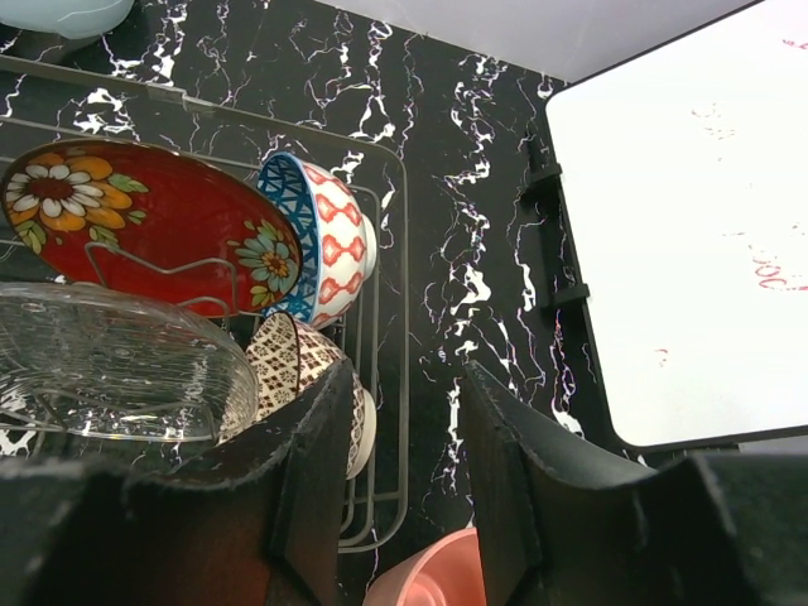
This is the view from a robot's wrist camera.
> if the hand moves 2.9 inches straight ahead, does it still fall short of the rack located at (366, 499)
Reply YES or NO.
NO
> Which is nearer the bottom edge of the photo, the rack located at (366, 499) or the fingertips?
The rack located at (366, 499)
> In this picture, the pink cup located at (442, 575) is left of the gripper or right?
Right
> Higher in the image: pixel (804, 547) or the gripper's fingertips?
The gripper's fingertips
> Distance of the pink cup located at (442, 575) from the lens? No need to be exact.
9 inches
